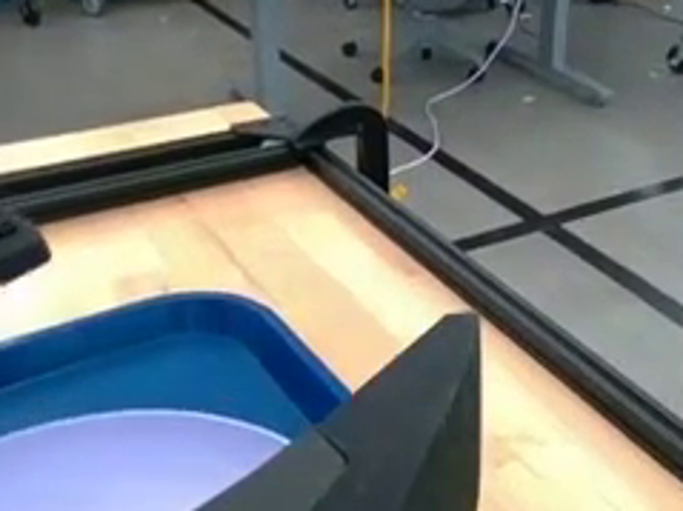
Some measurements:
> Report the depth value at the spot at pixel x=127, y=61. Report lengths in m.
3.76
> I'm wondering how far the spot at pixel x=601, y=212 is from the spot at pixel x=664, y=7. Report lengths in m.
2.33
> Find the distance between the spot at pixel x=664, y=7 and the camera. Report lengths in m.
4.42
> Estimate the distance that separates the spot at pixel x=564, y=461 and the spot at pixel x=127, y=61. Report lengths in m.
3.51
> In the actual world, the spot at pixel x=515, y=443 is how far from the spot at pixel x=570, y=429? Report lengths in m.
0.03
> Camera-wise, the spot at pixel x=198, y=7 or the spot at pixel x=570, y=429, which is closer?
spot at pixel x=570, y=429
